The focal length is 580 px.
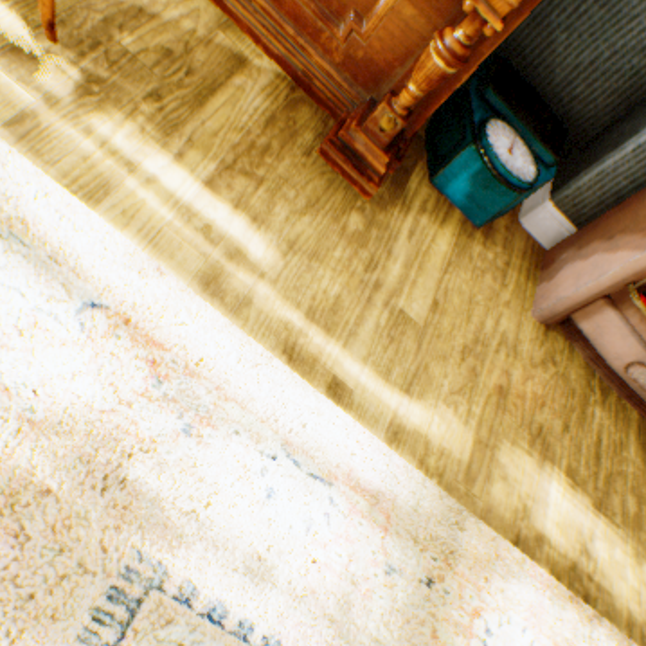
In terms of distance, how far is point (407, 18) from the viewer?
2.24 meters

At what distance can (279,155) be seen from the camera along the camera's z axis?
219 cm

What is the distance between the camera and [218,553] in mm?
1298

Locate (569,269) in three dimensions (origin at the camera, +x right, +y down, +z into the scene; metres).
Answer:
(1.09, -0.21, 2.75)

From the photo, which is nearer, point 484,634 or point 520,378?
point 484,634

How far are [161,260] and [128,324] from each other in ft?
0.91

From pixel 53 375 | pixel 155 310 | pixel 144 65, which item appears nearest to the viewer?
pixel 53 375

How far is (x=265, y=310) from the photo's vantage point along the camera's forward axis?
1.80 meters

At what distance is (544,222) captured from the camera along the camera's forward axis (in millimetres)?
3012

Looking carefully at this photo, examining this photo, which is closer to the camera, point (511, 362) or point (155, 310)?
point (155, 310)

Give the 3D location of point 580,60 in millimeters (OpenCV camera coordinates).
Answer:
(1116, -1114, 2884)

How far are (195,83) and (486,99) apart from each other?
129cm

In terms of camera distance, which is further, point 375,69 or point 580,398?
point 580,398

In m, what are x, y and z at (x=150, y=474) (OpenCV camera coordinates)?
(-0.41, 0.36, 1.29)

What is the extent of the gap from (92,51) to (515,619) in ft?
7.27

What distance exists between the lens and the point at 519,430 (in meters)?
2.29

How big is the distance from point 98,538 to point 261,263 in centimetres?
102

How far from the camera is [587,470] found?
2.44 m

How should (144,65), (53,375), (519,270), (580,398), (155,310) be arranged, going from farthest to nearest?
(519,270) → (580,398) → (144,65) → (155,310) → (53,375)

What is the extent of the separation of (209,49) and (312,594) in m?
1.89

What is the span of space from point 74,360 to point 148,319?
0.24 metres

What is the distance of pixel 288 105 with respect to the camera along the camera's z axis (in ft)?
7.75

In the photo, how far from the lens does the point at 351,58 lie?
2.37 meters
